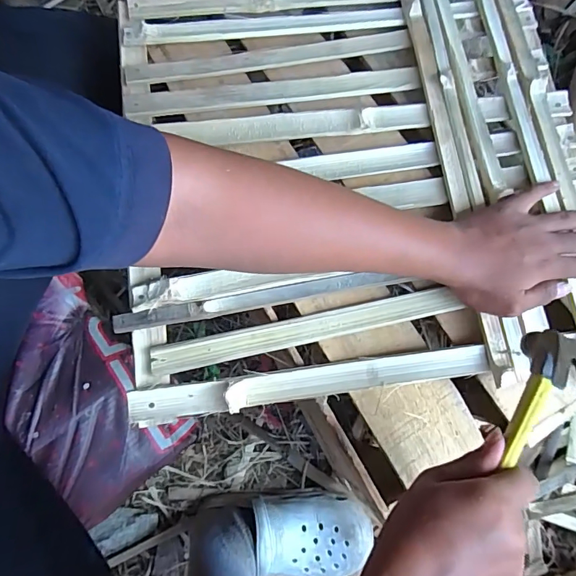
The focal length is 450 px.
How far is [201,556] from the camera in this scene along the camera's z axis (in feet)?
2.022

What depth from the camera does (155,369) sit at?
43.5cm

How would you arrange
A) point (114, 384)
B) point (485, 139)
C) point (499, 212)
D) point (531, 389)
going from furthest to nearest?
point (114, 384)
point (485, 139)
point (499, 212)
point (531, 389)

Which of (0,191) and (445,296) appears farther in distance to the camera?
(445,296)

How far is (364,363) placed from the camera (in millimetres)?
433

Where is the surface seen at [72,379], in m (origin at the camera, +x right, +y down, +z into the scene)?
(-0.247, 0.101, 0.526)

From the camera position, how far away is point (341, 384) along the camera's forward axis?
1.404ft

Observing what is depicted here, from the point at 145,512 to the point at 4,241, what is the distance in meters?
0.642

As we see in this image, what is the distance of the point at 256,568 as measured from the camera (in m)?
0.636

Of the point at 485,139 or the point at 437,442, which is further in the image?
the point at 485,139

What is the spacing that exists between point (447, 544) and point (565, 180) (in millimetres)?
376

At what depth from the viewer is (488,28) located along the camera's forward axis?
51.4cm

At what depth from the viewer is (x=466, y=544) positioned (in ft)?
0.955

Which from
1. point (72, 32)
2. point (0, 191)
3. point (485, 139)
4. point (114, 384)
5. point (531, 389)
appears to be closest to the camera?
point (0, 191)

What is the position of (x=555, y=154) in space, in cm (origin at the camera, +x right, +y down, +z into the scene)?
(28.9, -14.7, 47.1)

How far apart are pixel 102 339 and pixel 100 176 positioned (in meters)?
0.356

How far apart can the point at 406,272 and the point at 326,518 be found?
1.398 feet

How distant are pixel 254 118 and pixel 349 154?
4.52 inches

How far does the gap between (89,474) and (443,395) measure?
0.394 metres

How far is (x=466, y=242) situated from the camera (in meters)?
0.402

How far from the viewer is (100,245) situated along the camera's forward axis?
25.0 centimetres

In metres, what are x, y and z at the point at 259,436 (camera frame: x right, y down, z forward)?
(-0.047, 0.238, 0.757)

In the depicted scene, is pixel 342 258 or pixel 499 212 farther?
pixel 499 212
